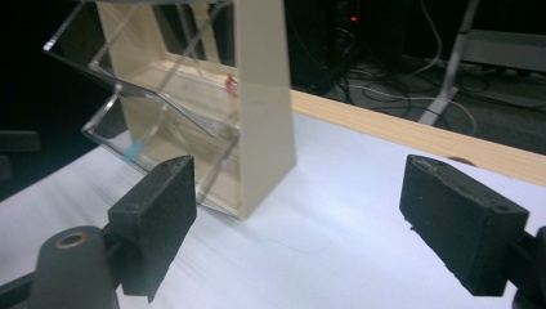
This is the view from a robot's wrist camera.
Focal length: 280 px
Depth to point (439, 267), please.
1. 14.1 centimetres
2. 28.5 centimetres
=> 2
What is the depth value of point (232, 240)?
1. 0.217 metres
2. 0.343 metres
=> 2
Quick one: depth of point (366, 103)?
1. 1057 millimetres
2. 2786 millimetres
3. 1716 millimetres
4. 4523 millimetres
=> 3
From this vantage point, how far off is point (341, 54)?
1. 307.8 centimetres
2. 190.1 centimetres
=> 2
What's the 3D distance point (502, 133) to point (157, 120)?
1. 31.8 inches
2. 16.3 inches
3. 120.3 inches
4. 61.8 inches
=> 4
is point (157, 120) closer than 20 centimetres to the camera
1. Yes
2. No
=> 2
